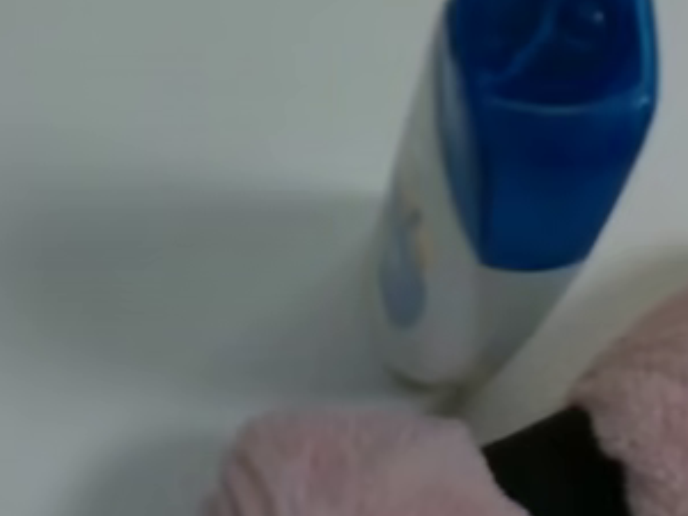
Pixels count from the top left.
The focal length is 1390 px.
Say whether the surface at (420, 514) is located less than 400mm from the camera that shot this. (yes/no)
yes
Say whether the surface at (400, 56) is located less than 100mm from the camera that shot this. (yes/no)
no
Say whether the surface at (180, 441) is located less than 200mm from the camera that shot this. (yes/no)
no
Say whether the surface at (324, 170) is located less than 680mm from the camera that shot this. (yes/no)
yes
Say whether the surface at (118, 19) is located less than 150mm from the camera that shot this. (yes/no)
no
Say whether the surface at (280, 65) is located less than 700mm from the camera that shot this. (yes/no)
yes
